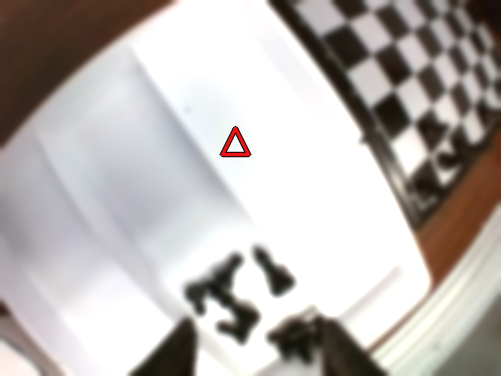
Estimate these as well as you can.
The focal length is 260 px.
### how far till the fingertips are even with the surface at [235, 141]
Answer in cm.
11.0

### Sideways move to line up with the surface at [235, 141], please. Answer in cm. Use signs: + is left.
1.7

